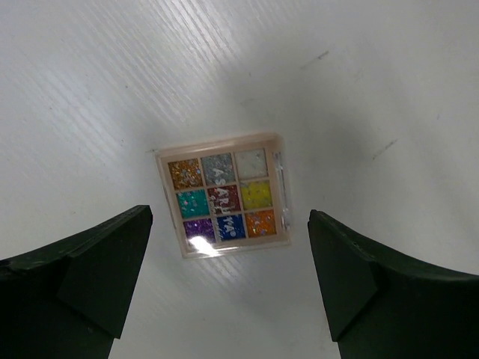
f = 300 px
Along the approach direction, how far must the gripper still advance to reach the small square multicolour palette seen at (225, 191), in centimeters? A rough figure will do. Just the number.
3

